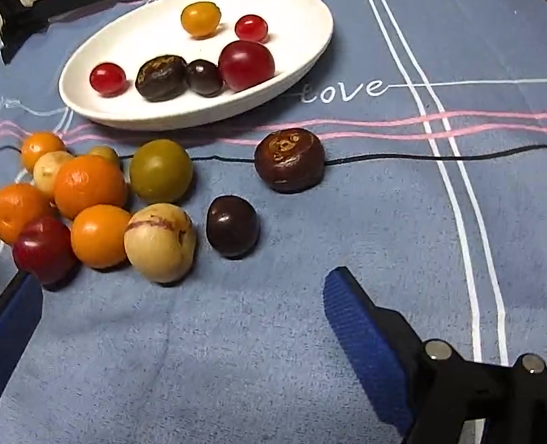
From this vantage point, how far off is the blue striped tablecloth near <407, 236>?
Roughly 0.187 m.

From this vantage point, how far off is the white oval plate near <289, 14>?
Roughly 0.330 m.

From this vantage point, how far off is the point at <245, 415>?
Roughly 0.146 m.

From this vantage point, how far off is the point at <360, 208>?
Roughly 0.202 m.

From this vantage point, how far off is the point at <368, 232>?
Roughly 0.193 m.

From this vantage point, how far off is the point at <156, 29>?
Roughly 0.367 m.

